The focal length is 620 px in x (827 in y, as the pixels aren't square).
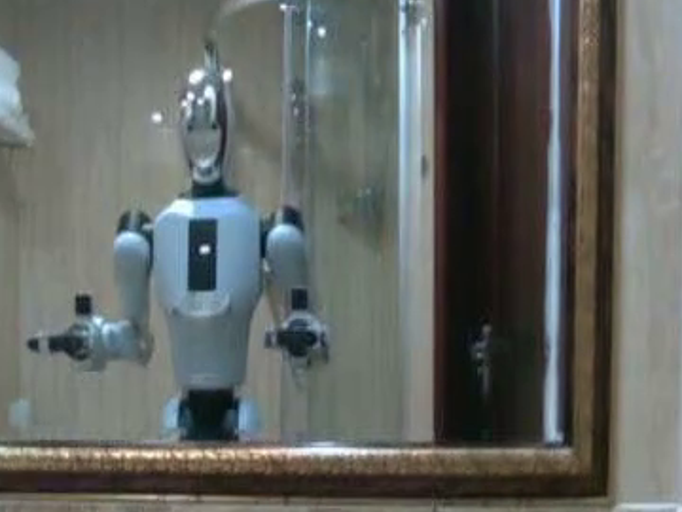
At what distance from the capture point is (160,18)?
2.851m

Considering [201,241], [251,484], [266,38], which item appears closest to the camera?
[251,484]

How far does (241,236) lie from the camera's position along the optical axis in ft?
4.934

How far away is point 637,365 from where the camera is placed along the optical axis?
759 millimetres

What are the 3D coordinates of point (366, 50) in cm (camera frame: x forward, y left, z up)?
(243.6, -8.3, 58.1)

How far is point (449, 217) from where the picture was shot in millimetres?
1752

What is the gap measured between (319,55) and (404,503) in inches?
74.20

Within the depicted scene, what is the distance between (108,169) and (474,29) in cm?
173.5

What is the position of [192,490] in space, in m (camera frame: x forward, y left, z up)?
(0.710, 0.180, -0.211)

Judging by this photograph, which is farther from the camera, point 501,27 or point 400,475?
point 501,27

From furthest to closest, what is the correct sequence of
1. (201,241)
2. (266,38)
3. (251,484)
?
(266,38) → (201,241) → (251,484)

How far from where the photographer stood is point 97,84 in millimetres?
2801

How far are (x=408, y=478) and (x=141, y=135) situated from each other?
7.784ft

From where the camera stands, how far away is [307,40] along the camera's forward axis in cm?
241.0

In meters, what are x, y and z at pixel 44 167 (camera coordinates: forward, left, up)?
(2.736, 1.383, 0.313)

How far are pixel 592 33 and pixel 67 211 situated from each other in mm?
2473

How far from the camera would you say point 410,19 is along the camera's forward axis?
228.1 centimetres

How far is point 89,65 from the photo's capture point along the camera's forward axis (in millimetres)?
2807

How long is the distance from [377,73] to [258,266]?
1.128 meters

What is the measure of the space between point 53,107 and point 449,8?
1.898 meters

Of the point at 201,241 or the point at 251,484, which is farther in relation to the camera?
the point at 201,241

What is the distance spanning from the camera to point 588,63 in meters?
0.802

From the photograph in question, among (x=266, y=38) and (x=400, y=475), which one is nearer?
(x=400, y=475)
